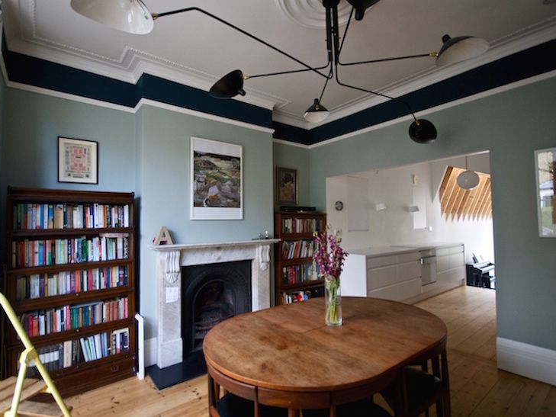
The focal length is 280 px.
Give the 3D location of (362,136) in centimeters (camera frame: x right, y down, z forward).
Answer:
(115, -99, 386)

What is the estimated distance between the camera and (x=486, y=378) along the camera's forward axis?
2491 mm

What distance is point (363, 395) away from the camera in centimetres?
110

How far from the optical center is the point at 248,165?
352cm

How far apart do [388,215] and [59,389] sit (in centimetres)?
517

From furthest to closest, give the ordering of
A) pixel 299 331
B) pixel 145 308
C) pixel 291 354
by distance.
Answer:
1. pixel 145 308
2. pixel 299 331
3. pixel 291 354

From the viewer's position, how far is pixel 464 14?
2210 mm

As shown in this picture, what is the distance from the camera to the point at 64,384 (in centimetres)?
227

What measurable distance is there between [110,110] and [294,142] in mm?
2516

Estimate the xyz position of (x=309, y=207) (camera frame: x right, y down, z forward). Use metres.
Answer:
(0.46, -0.01, 4.17)

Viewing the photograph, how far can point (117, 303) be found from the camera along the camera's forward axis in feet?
8.42

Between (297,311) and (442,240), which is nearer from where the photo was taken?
(297,311)

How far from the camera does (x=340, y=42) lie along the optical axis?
247 centimetres

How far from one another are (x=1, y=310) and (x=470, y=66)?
4613mm

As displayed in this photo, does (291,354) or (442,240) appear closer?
(291,354)

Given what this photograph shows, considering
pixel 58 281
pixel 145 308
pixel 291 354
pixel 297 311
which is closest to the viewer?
pixel 291 354

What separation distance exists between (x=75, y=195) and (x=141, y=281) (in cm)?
99

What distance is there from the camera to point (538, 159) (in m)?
2.43

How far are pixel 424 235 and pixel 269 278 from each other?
164 inches

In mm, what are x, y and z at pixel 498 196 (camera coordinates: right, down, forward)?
(2067, -114, 2661)

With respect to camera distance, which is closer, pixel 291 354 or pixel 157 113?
pixel 291 354

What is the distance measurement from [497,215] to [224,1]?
2.98 m

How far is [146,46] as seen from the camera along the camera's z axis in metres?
2.55
